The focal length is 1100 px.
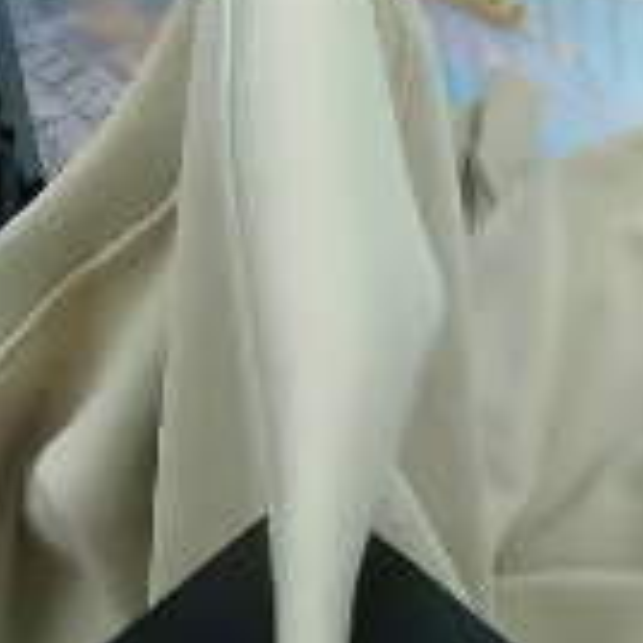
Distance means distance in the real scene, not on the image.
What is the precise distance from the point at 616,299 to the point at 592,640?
19.0 centimetres

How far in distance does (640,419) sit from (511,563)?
96 mm

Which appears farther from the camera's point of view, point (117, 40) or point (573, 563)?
point (117, 40)

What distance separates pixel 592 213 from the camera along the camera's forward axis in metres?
0.602

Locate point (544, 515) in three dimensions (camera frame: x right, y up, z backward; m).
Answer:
(0.100, -0.088, -0.491)

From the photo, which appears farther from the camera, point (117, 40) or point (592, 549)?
point (117, 40)

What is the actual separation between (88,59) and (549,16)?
1.233 ft

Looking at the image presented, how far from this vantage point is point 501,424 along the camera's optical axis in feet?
1.727

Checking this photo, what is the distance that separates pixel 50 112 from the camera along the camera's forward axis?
2.873ft

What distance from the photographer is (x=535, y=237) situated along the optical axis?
0.595 metres

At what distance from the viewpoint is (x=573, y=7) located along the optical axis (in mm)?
813

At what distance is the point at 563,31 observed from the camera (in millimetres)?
791

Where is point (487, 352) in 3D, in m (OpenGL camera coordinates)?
(0.085, -0.016, -0.563)

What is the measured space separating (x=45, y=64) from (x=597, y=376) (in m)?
0.595

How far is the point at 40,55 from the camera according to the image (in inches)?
37.70

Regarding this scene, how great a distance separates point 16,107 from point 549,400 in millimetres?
547

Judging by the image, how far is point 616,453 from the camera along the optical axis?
50.4 centimetres

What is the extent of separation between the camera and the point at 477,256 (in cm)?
60.7

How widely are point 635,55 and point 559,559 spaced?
15.90 inches

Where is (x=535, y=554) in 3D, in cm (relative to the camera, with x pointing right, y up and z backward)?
(9.4, -10.3, -47.9)
